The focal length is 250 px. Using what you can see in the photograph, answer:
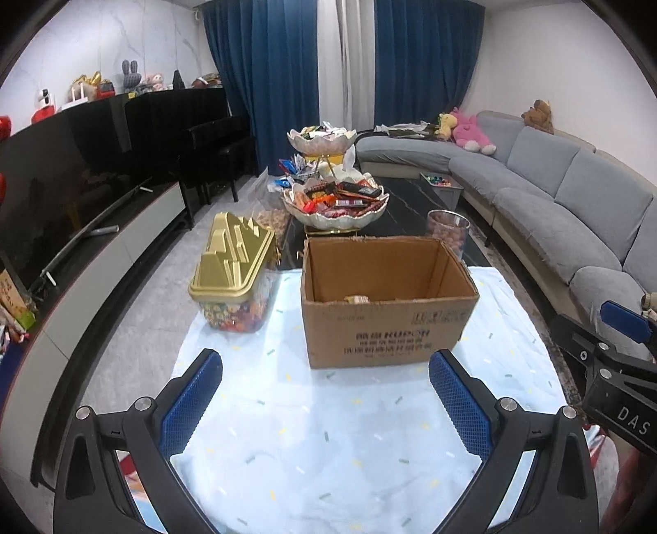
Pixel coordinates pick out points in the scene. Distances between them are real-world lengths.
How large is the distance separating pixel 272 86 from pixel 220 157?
1021 mm

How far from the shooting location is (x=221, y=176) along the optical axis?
6.186 feet

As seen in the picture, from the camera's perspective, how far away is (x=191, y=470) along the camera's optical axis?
0.244 metres

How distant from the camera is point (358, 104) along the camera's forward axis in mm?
2164

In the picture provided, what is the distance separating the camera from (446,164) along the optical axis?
1.706m

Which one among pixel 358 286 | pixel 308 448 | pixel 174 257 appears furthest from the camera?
pixel 174 257

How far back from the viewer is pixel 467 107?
6.683ft

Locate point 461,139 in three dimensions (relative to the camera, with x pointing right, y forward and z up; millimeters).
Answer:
(1286, 1875, 1327)

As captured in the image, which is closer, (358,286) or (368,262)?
(368,262)

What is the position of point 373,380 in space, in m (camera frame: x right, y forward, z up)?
(0.074, 0.367, -0.157)

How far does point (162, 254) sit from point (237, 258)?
4.482ft

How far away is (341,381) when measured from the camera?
1.210 ft

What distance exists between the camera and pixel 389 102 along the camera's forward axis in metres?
2.126

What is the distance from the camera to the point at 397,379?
36.4cm

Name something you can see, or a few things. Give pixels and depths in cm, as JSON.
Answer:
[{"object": "gold lid", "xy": [231, 263], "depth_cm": 39.3}, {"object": "open cardboard box", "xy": [386, 321], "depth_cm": 30.5}, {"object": "two-tier white bowl stand", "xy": [334, 206], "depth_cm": 59.7}, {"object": "pale blue cloth", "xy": [328, 444], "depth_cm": 29.1}]

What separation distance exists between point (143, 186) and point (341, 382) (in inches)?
71.54

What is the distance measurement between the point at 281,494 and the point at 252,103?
114.07 inches

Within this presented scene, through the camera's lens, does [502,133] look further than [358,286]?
Yes
